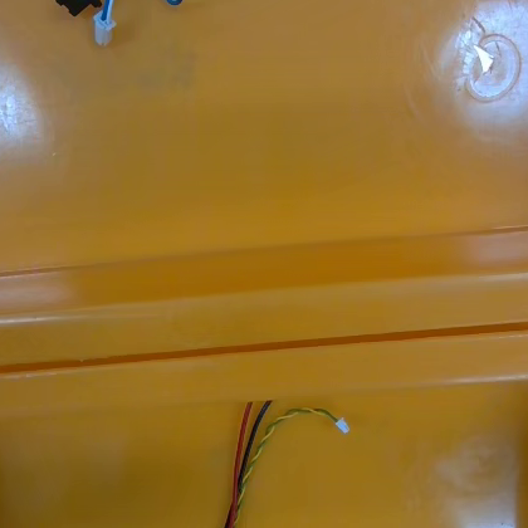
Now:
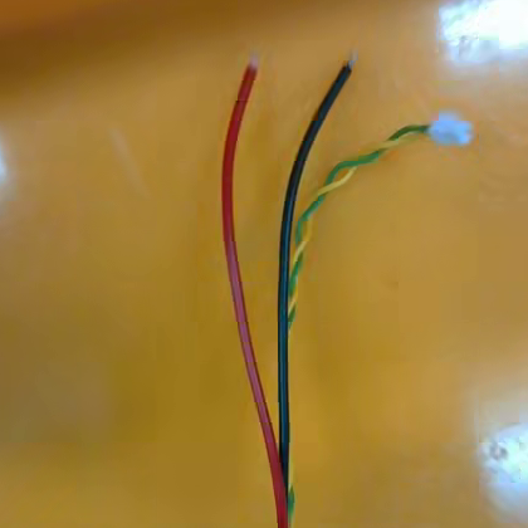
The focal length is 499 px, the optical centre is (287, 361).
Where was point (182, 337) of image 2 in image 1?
[181, 492]
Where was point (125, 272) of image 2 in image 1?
[160, 462]
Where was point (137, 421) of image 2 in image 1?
[153, 524]
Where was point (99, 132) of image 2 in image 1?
[160, 411]
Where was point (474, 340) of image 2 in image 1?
[316, 512]
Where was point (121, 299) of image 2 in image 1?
[156, 473]
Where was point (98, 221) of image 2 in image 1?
[153, 442]
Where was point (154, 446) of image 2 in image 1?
out of view
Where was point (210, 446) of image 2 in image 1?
out of view
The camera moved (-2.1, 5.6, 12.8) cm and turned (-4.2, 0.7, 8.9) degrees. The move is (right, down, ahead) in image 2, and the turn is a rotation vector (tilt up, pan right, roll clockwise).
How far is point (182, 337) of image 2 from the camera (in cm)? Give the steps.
Match in image 1: (181, 492)
Lens distortion: small
Corrected for the turn = (181, 492) rotated by (4.2, -0.7, -8.9) degrees = (195, 469)
Shift in y = 469 - 337 = 132 px
Pixels from centre = 469 - 361 = 108 px
Depth = (focal length * move down - pixels from centre * move ahead) / shift = (499 * 5.6 - 108 * 12.8) / 132 = (2794.4 - 1382.4) / 132 = 1412 / 132 = 10.7 cm
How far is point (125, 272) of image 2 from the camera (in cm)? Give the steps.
Match in image 1: (160, 462)
Lens distortion: small
Corrected for the turn = (160, 462) rotated by (4.2, -0.7, -8.9) degrees = (169, 443)
Shift in y = 443 - 272 = 171 px
Pixels from centre = 443 - 361 = 82 px
Depth = (focal length * move down - pixels from centre * move ahead) / shift = (499 * 5.6 - 82 * 12.8) / 171 = (2794.4 - 1049.6) / 171 = 1744.8 / 171 = 10.2 cm
